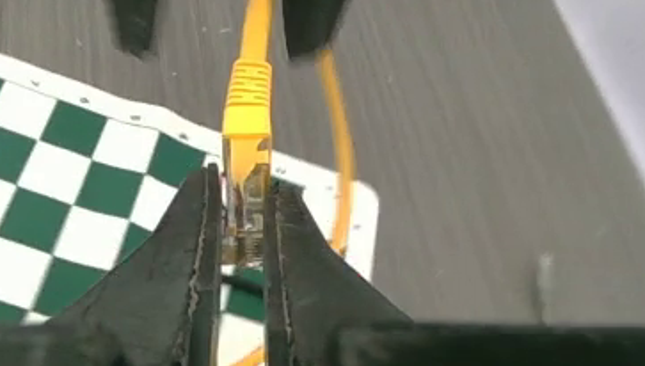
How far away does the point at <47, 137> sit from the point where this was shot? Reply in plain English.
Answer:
Looks like 0.499 metres.
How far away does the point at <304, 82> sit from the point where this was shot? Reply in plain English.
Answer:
Looks like 0.613 metres.
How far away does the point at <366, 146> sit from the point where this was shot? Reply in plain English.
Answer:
Looks like 0.604 metres.
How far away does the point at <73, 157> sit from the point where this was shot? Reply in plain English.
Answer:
Looks like 0.499 metres.
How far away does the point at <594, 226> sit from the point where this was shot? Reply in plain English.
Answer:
Looks like 0.654 metres.
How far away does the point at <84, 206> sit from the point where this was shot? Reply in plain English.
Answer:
Looks like 0.484 metres.
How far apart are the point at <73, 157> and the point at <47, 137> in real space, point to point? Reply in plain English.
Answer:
Estimated: 0.023 metres.
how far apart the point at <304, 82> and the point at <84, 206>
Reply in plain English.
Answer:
About 0.212 metres apart.
